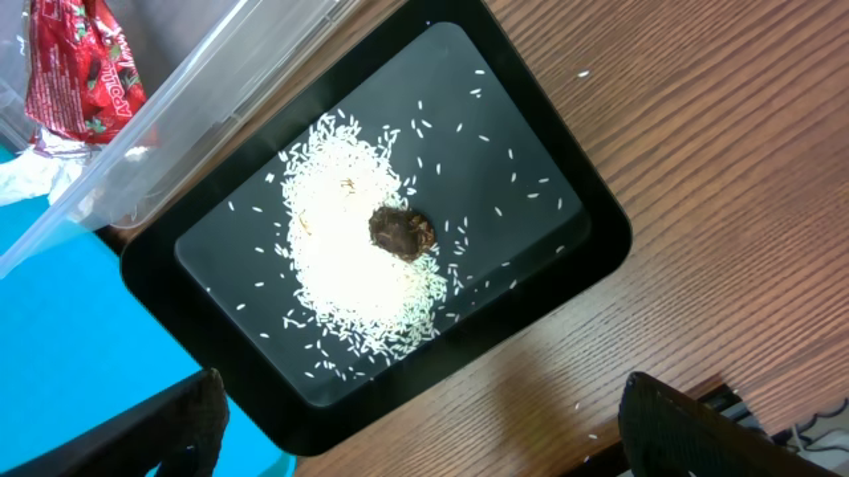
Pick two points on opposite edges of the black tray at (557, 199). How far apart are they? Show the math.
Real size ≈ 19.6 cm
Edge pixels: (282, 110), (459, 368)
Size in pixels = √((459 - 282)² + (368 - 110)²) = 313 px
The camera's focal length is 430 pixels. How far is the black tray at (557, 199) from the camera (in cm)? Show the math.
Distance from the camera = focal length · real size / size in pixels = 430 · 19.6 / 313 = 26.9 cm
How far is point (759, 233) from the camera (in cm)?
27.8
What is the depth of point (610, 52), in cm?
25.5
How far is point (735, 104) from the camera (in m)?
0.259
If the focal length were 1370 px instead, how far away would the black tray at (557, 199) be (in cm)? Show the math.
Distance from the camera = focal length · real size / size in pixels = 1370 · 19.6 / 313 = 85.8 cm
